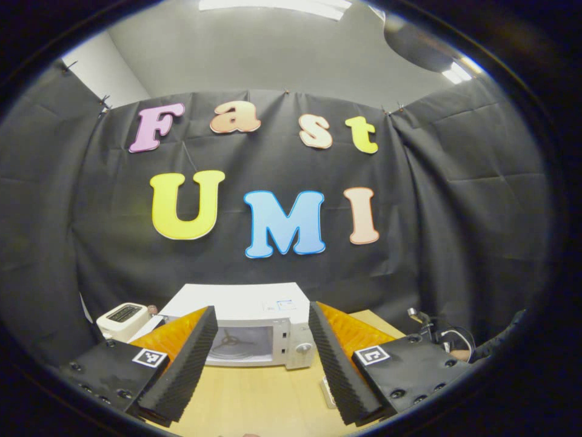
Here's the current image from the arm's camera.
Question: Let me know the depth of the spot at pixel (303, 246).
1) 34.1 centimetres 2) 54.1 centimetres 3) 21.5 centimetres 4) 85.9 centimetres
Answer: 4

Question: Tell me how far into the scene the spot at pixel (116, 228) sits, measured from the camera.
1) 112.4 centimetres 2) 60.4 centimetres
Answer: 2

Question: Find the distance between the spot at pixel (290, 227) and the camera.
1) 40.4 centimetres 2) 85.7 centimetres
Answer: 2

